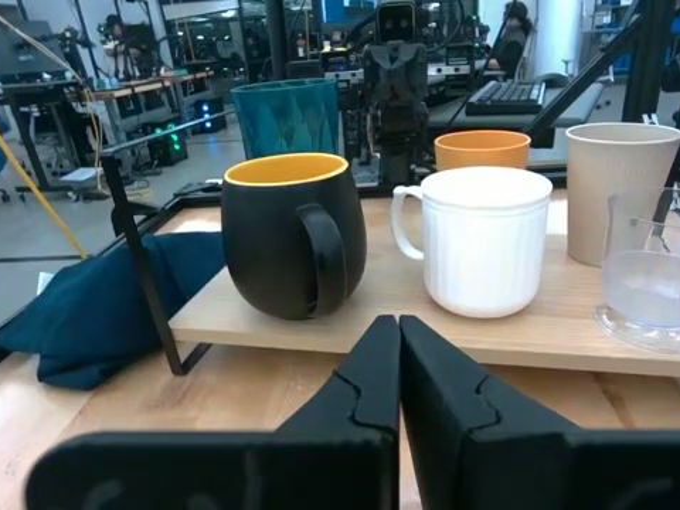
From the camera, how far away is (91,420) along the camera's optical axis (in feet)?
1.097

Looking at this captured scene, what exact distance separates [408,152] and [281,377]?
475mm

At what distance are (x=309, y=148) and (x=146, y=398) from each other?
0.773 feet

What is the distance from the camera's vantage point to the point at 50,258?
3023 millimetres

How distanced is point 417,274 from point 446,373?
0.326 meters

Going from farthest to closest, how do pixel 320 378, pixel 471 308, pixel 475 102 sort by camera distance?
pixel 475 102 > pixel 320 378 > pixel 471 308

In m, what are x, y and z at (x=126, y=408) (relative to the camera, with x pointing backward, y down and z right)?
(-0.342, 0.114, -0.157)

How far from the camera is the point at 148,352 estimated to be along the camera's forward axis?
39.7 centimetres

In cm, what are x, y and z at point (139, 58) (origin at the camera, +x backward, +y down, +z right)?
(-488.6, -206.4, -210.3)

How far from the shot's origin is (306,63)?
1.156m

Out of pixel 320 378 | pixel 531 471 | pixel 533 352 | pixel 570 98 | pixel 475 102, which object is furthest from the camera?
pixel 475 102

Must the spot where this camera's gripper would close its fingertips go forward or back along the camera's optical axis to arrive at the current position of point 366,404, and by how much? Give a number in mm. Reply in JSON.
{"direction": "back", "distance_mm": 45}

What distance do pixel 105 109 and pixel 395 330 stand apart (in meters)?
5.554

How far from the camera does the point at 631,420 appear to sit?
28.2 cm

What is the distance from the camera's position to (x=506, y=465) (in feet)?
0.155

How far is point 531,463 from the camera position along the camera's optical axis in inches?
1.64

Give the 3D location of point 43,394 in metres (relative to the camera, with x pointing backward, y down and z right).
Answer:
(-0.366, 0.110, -0.234)

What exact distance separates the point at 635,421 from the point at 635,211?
138mm

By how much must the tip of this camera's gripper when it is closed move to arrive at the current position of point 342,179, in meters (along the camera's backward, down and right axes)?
(-0.198, -0.071, -0.012)

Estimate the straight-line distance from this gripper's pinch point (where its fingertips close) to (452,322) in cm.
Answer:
22.6

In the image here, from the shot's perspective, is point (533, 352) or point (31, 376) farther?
point (31, 376)

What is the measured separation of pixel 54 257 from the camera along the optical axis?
3.048 meters

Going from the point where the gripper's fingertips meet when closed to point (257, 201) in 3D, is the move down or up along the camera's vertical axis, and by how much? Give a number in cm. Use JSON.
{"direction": "up", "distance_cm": 5.4}

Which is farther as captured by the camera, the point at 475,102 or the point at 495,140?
the point at 475,102

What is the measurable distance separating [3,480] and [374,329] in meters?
0.319

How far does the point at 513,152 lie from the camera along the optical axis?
0.355 metres
